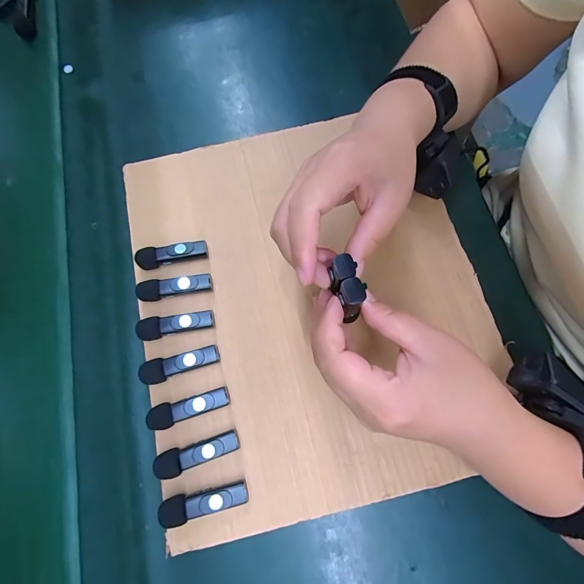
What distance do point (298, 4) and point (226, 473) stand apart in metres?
0.522

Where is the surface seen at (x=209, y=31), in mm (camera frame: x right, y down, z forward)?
(-99, -311, 400)

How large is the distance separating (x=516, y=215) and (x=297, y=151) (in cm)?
22.5

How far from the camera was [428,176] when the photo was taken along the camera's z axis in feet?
0.921

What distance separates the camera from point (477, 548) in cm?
24.6

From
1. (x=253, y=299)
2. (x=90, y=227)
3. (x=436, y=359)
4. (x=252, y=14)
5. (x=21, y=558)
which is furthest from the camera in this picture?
(x=21, y=558)

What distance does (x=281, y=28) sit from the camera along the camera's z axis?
15.80 inches

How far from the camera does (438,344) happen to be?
0.189 meters

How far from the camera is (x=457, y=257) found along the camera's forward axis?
30.7 centimetres

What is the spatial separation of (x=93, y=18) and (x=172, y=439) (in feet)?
1.602

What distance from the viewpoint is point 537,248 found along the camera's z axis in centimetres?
28.0

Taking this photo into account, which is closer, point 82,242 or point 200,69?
point 82,242

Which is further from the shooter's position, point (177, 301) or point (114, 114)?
point (114, 114)

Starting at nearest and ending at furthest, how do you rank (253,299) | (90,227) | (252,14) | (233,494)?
1. (233,494)
2. (253,299)
3. (90,227)
4. (252,14)

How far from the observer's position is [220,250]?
0.315m

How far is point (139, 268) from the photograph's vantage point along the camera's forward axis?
0.304 m

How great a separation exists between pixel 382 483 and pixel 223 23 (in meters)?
0.513

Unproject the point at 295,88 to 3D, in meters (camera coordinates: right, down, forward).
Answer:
(0.004, -0.229, 0.377)

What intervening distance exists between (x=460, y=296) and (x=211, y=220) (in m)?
0.240

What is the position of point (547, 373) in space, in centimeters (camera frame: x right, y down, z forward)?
(17.4, 5.5, 22.8)

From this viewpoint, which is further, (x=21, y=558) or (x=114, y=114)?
(x=21, y=558)

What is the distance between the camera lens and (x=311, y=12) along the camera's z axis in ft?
1.338

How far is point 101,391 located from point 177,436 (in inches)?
3.01
